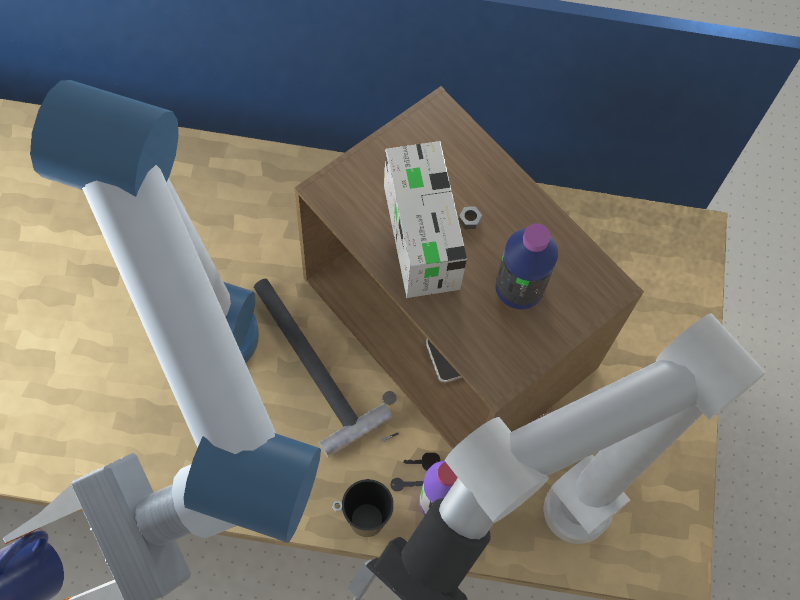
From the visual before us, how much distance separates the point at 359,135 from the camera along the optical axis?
1923 mm

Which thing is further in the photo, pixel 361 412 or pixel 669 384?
pixel 361 412

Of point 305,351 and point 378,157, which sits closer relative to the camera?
point 378,157

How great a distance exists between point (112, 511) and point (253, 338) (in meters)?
0.571

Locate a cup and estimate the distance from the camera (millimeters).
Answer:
(367, 507), 1558 millimeters

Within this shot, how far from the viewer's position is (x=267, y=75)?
5.903 ft

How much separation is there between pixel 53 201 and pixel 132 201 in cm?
81.1

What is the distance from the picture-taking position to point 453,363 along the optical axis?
1.348 m

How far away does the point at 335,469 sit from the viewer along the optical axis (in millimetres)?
1582

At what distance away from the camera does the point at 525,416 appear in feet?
4.995

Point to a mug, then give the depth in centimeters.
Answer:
[30,569], 116.6 centimeters

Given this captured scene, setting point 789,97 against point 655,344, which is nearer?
point 655,344

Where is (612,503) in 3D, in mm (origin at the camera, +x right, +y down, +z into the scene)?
(277, 265, 1436)

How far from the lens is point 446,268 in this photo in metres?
1.318

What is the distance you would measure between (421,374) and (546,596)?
0.781 m

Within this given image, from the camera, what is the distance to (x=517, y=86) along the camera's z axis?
5.638 feet

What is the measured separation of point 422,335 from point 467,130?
0.338 meters

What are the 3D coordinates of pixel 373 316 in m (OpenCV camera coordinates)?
(-0.040, 0.025, 1.669)

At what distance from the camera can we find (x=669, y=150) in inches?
71.42
